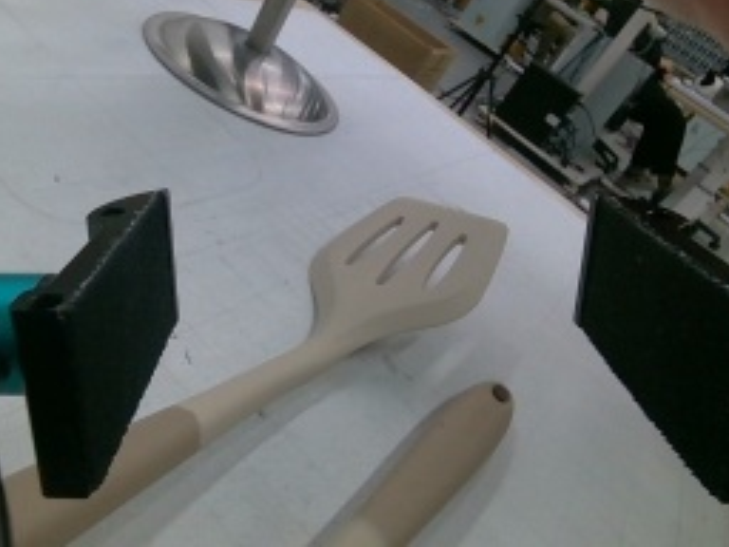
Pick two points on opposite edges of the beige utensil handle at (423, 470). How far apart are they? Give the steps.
Actual span ≈ 1.9 cm
Edge pixels: (406, 455), (451, 494)
Span in the image = √((451 − 406)² + (494 − 455)²) = 60 px
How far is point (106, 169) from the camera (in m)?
0.27
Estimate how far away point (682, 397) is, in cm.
7.9
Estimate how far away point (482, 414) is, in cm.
24.0
